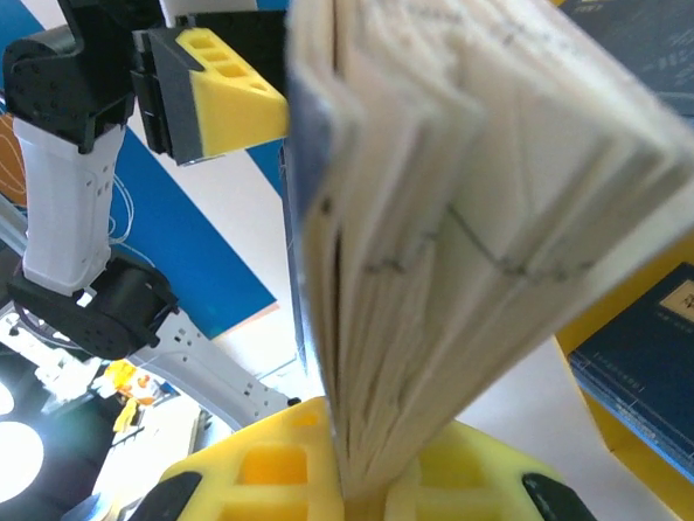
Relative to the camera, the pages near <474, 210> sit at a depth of 0.06 meters.
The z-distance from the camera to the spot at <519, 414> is 0.57 meters.
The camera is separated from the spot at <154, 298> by 0.49 meters.
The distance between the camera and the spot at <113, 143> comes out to 0.36 meters.
